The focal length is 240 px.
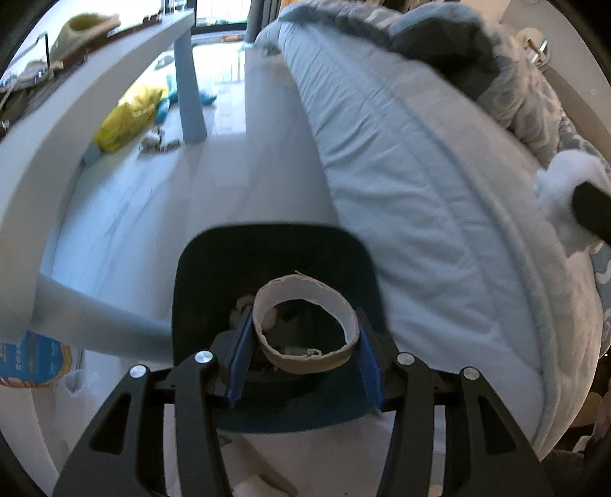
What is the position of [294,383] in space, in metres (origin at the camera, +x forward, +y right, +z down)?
(0.405, -0.017, 0.252)

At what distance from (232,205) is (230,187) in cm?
6.6

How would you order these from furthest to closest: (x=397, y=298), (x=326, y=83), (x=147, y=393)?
1. (x=326, y=83)
2. (x=397, y=298)
3. (x=147, y=393)

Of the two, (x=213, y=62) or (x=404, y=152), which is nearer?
(x=404, y=152)

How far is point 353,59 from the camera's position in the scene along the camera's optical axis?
0.970 ft

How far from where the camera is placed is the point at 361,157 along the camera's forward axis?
30.6 centimetres

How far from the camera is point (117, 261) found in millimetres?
471

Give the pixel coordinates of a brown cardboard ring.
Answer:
[305, 361]

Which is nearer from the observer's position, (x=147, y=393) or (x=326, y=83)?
(x=147, y=393)

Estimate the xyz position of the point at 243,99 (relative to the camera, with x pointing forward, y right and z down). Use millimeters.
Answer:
(815, -255, -652)

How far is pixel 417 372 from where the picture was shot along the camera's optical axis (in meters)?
0.068

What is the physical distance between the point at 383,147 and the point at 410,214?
0.098 metres

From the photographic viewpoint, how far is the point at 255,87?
0.871m

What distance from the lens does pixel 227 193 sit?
1.988ft

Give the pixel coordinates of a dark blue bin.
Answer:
[199, 267]

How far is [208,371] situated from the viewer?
0.070m

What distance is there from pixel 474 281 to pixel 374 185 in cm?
17.3

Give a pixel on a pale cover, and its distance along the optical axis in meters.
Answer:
(420, 191), 0.216 meters

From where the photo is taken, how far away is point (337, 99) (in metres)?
0.356

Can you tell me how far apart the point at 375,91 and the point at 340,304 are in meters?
0.305
